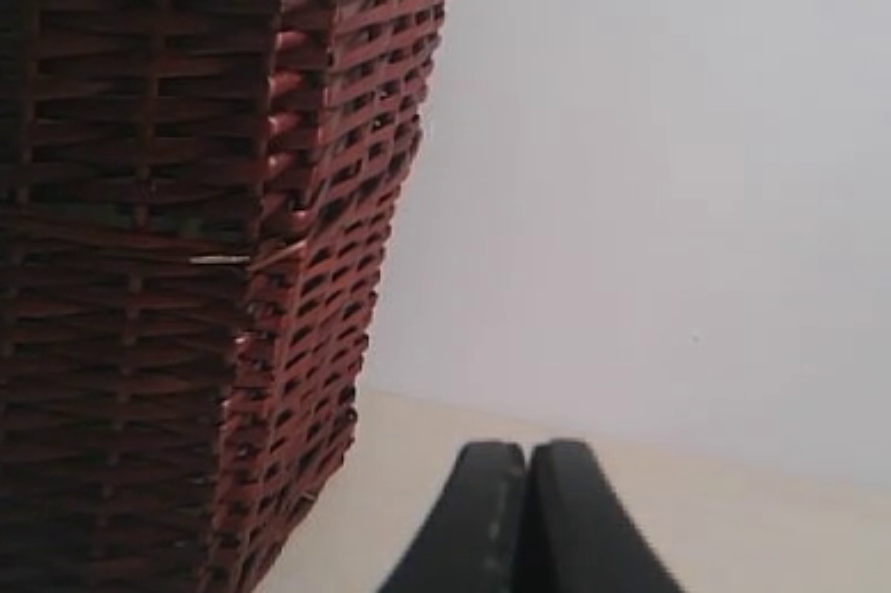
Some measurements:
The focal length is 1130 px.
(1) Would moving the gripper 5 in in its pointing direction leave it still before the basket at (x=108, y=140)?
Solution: Yep
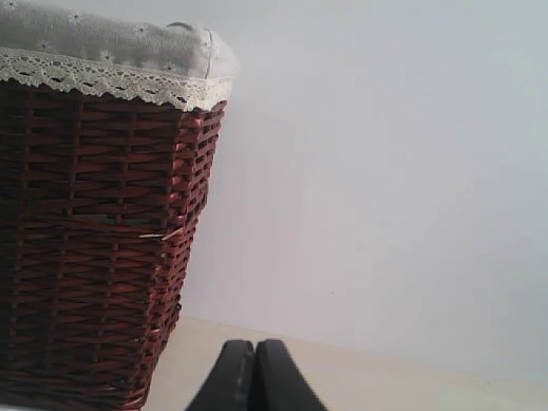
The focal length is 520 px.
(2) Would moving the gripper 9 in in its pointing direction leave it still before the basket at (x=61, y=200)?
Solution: Yep
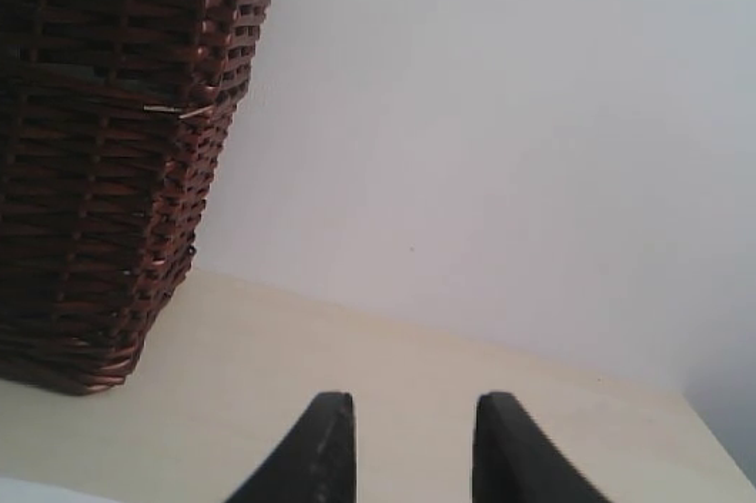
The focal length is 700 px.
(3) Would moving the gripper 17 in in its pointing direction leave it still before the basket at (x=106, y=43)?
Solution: Nope
